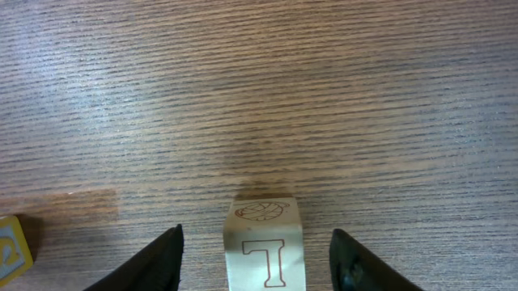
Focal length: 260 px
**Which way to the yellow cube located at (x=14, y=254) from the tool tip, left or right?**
left

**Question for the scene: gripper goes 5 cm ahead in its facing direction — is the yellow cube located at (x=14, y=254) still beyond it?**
No

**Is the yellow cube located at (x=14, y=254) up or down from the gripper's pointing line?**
Down

